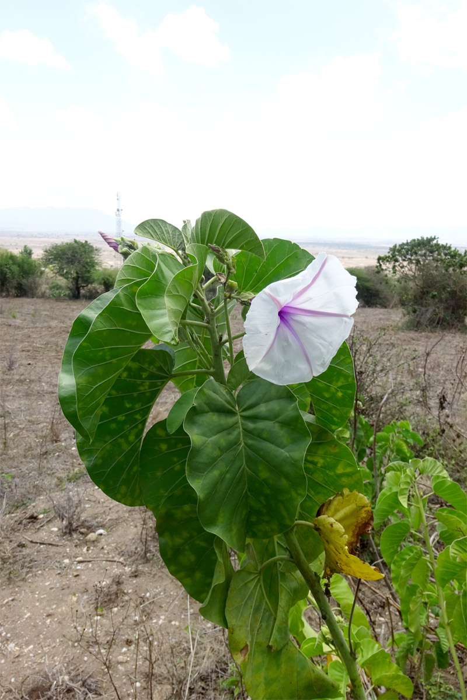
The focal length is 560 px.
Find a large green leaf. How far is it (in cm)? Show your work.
Position in the image: (246, 459)
Edge pixels: (243, 550), (244, 386)
Span in pixels = √((244 - 243)² + (550 - 386)²) = 164 px
Physical span ≈ 13.0 cm
Depth = focal length · physical span / span in pixels = 560 · 13.0 / 164 = 44.4 cm
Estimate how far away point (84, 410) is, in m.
0.428
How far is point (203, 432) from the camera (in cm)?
43.9
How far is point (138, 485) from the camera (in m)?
0.521
